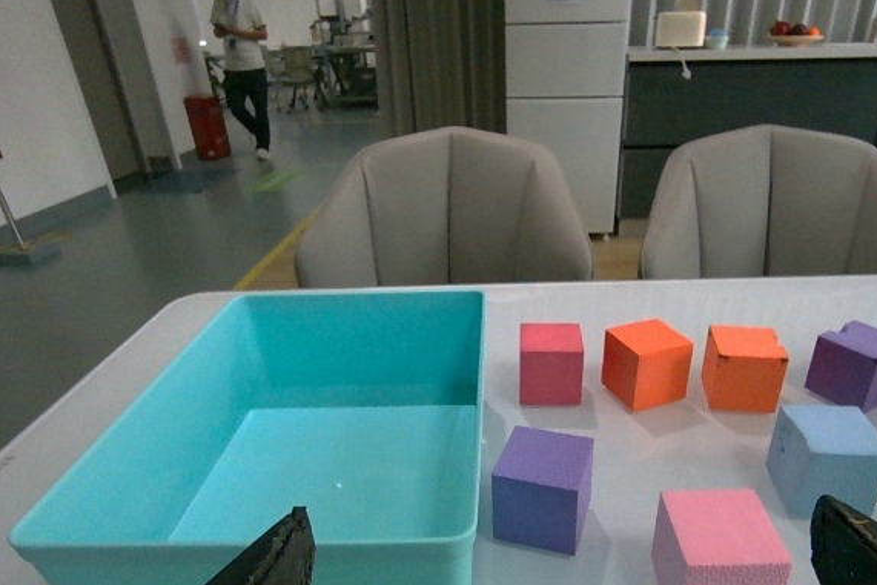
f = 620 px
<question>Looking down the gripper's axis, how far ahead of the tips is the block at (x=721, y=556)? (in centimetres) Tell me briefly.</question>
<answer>16.6 centimeters or so.</answer>
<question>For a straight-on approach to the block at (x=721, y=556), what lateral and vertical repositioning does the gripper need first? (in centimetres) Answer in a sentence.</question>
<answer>Correction is 12.0 centimeters to the right and 18.8 centimeters down.</answer>
